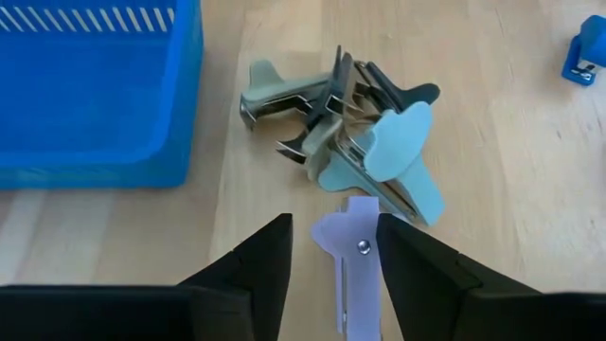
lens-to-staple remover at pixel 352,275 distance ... 10.3 cm.
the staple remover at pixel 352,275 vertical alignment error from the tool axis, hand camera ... Down: 1.2 cm.
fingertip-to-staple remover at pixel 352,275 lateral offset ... Right: 0.6 cm.
